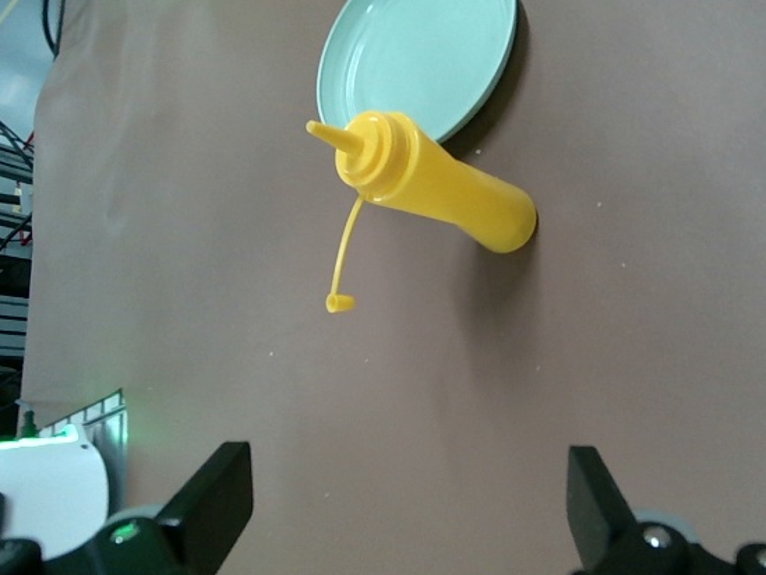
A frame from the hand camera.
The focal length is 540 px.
Compute the x-y correction (gripper frame, no approach) needed to point the gripper at the mustard bottle located at 431,187. [metres]

Right by 0.003 m / up by 0.083 m

How far should the fingers shift up or down, in the wrist frame, to be in line with the mint-green plate located at 417,36? [metres]

Up by 0.214 m

If the end effector travels 0.1 m straight along where it's pointed, does it stop short of the mint-green plate located at 417,36? Answer yes or no.

Yes

The mustard bottle located at 431,187: still ahead of the fingertips after they advance 0.3 m in the direction they face? Answer yes or no.

No

